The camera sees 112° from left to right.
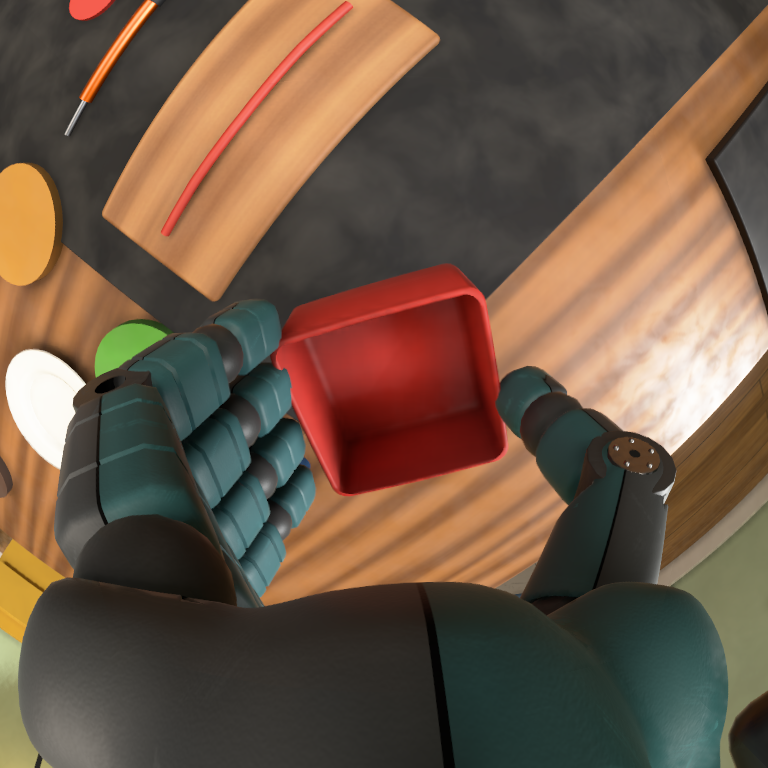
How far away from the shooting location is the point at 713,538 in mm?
1596

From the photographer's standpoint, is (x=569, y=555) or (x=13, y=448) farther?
(x=13, y=448)

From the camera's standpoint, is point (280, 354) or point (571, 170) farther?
point (571, 170)

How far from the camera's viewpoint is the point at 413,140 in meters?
0.20

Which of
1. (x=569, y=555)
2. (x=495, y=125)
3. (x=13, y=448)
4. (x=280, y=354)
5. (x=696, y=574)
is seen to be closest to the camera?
(x=569, y=555)

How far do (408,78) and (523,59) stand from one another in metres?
0.07

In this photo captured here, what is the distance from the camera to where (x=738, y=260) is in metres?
0.23

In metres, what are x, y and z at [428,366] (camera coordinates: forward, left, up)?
(0.213, -0.024, 0.010)

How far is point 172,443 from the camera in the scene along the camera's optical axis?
2.64 inches

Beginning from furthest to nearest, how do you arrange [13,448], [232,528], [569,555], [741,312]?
[13,448] > [741,312] > [232,528] > [569,555]

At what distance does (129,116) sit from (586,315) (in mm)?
346

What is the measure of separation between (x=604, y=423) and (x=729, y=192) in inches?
10.34

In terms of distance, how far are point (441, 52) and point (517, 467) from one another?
1.037ft

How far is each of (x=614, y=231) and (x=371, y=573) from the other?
387 millimetres

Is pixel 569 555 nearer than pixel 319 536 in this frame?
Yes

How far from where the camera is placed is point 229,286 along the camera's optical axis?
236 millimetres

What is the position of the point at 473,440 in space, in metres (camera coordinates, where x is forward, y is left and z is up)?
(0.201, -0.047, -0.030)

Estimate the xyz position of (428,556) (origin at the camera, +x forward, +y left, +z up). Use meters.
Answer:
(0.373, -0.045, -0.176)

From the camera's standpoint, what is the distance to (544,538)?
37.1 centimetres

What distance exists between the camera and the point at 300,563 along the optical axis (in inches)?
14.73

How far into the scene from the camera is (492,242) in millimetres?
229

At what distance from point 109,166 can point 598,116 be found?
32.4 centimetres

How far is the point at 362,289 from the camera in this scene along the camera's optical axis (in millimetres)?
183
